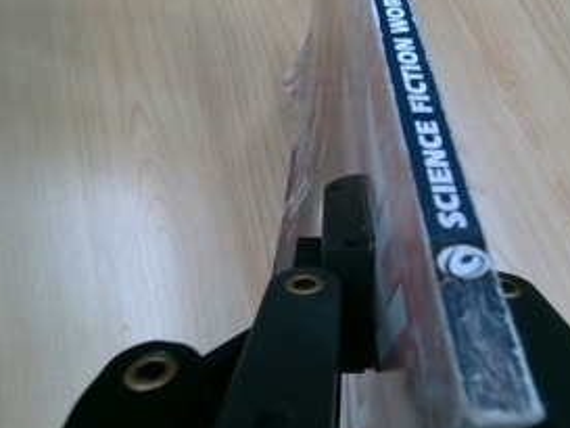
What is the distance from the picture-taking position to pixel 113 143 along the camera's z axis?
0.335m

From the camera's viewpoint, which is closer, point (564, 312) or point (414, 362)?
point (414, 362)

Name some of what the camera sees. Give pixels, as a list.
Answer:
- pages (389,303)

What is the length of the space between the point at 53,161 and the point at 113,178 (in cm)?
4.4

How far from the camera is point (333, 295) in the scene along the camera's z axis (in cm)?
7.3

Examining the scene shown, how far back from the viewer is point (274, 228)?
31.1 centimetres

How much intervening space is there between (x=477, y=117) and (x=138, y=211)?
0.840ft

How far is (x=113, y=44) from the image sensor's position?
14.21 inches

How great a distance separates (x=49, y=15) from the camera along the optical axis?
1.214 feet

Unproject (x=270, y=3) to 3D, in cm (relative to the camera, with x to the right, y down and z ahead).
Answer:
(-1.1, -17.3, 37.1)

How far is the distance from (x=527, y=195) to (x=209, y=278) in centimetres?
23.2

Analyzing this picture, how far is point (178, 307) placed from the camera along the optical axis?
0.297 metres

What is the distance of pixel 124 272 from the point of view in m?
0.306

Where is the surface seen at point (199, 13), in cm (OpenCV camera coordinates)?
(-6.7, -16.1, 36.8)

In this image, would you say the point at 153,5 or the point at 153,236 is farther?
the point at 153,5

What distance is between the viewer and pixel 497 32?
0.357 metres

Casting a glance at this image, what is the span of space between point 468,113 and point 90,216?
0.282 metres
